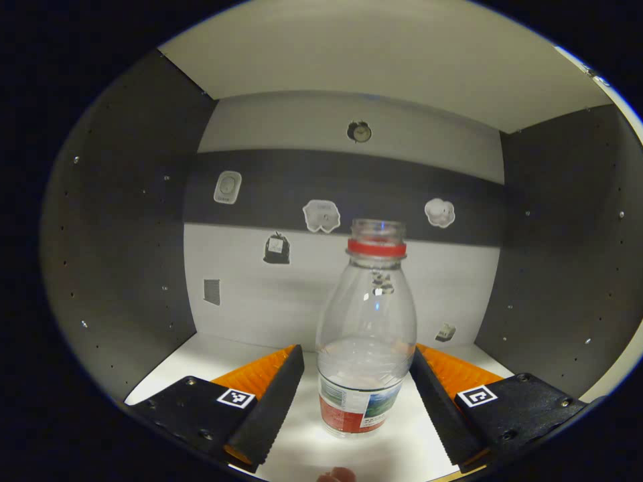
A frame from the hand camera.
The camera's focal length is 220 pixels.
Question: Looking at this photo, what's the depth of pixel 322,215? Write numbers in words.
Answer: Ten inches

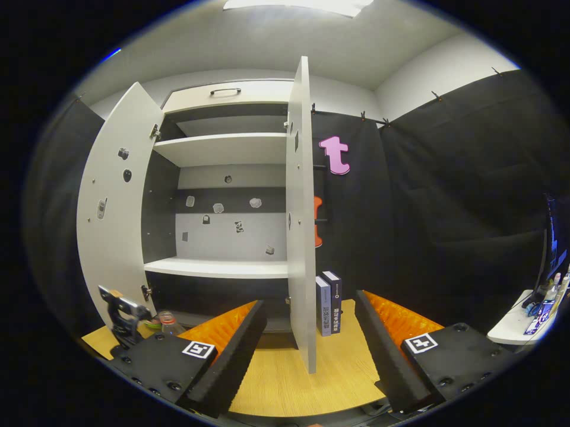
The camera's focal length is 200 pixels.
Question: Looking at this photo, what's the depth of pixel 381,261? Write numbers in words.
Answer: Forty inches

